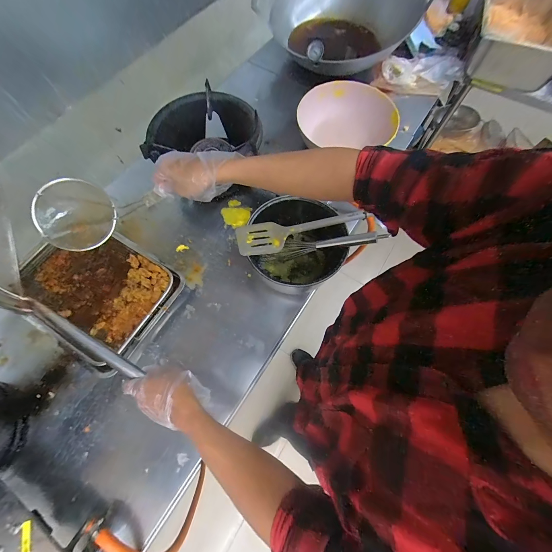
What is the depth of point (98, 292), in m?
0.610
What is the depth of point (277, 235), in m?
0.575
